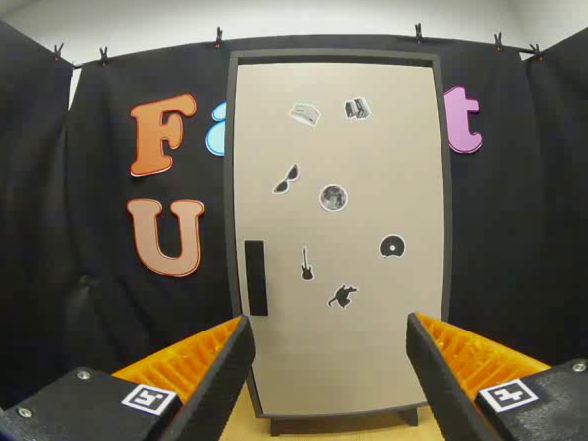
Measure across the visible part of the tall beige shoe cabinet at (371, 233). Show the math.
Real size ≈ 26.0 cm
Edge pixels: (235, 237), (446, 232)
Size in the image = sqrt((446 - 235)^2 + (237 - 232)^2) = 211 px
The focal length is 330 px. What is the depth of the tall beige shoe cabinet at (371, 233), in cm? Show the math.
Distance = focal length * real size / size in the image = 330 * 26.0 / 211 = 40.7 cm
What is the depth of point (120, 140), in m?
0.861
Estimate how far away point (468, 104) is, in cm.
100.0
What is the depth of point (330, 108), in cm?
39.4
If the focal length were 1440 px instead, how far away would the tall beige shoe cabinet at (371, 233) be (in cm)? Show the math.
Distance = focal length * real size / size in the image = 1440 * 26.0 / 211 = 177.4 cm
